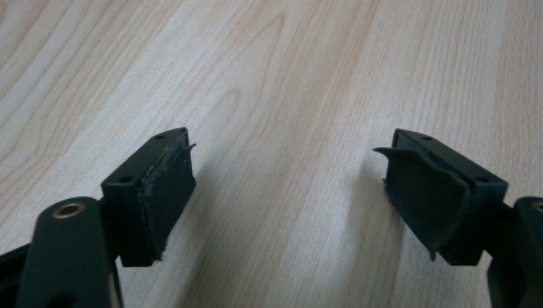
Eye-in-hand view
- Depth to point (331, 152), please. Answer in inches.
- Maybe 5.2 in.
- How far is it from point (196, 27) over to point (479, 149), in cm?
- 15.9 cm
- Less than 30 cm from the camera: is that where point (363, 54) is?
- Yes
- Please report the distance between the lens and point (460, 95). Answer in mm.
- I'd estimate 144 mm.
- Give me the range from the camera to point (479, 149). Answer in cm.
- Roughly 13.6 cm.
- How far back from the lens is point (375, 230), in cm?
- About 12.4 cm from the camera.
